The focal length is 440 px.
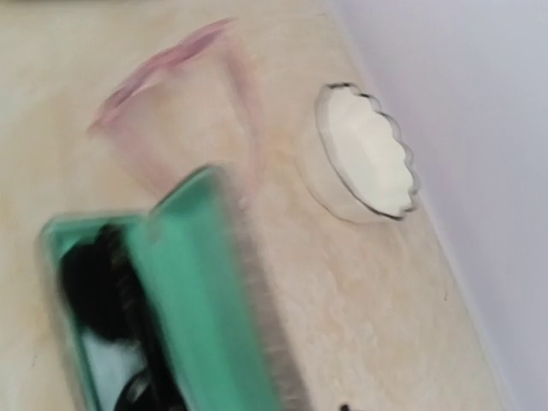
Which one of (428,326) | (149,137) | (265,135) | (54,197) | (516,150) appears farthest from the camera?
(516,150)

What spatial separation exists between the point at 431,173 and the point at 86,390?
1.570 feet

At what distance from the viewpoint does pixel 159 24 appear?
0.338 meters

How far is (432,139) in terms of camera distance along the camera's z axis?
0.539 m

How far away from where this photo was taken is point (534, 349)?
0.487 m

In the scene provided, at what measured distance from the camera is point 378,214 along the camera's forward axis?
0.363 meters

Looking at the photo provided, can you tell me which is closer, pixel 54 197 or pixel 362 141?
pixel 54 197

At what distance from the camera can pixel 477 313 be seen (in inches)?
20.85

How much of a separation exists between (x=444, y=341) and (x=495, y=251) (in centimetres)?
14.3

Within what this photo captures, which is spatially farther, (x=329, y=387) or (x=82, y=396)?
(x=329, y=387)

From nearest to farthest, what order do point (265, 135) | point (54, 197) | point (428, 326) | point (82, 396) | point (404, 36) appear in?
point (82, 396)
point (54, 197)
point (265, 135)
point (428, 326)
point (404, 36)

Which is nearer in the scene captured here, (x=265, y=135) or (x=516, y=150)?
(x=265, y=135)

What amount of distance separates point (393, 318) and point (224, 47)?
29.6 centimetres

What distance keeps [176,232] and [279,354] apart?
0.294 feet

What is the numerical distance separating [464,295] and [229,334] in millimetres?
418

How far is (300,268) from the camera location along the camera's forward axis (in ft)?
1.118

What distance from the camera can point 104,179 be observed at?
0.258m

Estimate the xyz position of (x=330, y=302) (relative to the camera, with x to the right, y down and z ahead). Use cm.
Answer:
(4.9, 7.9, 34.8)

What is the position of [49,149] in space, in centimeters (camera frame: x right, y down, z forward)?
(-12.9, -3.3, 23.9)

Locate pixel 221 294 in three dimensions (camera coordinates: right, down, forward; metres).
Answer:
(-0.023, 0.043, 0.207)

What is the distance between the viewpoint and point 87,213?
242mm

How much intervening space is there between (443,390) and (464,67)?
0.373m

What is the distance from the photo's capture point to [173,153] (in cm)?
30.1
